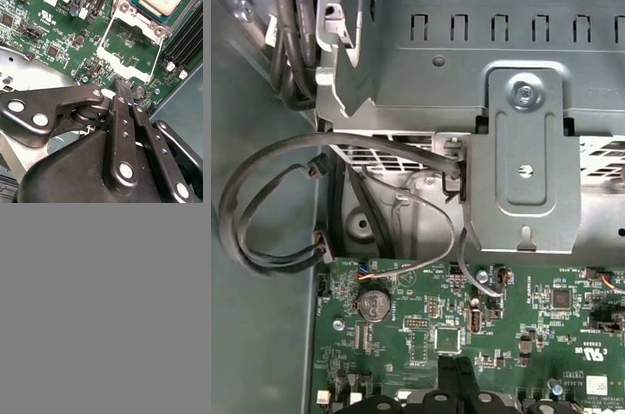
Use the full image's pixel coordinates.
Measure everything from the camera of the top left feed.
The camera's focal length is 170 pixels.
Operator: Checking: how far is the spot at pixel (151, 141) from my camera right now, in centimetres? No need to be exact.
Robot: Its depth is about 9 centimetres.
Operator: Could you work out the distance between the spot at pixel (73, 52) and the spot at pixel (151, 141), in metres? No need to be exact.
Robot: roughly 0.16 metres
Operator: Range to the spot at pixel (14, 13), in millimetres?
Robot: It's 187 millimetres away.
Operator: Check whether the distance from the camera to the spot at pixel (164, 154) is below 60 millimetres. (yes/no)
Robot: no
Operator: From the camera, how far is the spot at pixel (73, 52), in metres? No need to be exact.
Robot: Roughly 0.21 metres from the viewpoint.
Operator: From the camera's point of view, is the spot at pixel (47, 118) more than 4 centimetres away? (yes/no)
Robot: yes
